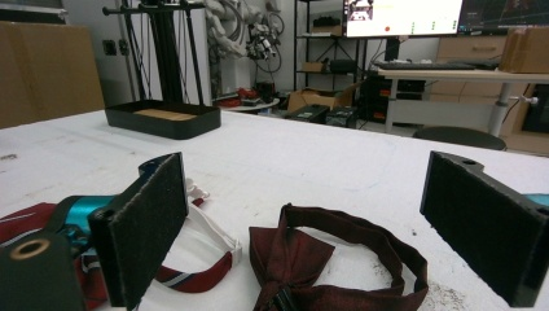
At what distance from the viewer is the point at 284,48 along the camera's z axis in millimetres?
3408

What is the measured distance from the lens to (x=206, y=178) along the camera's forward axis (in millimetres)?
298

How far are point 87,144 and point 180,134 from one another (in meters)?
0.134

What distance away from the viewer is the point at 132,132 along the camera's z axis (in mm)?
453

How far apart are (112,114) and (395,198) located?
458mm

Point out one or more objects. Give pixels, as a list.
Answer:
- maroon bow tie (311, 258)

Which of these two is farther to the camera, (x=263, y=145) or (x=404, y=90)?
(x=404, y=90)

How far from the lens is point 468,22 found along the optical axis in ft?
4.825

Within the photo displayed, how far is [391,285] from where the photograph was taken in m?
0.163

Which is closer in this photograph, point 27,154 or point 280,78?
point 27,154

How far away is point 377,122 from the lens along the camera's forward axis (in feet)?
9.276

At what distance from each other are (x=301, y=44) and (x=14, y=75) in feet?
8.822

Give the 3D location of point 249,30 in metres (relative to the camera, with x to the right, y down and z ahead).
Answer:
(-0.280, -1.366, 3.087)

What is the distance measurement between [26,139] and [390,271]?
528 millimetres

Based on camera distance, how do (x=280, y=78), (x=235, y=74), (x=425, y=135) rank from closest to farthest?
(x=425, y=135) → (x=235, y=74) → (x=280, y=78)

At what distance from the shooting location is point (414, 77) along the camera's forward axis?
1290 millimetres

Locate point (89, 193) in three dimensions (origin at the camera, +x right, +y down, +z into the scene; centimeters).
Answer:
(-17.8, 3.8, 27.0)

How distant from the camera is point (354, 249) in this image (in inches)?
7.59
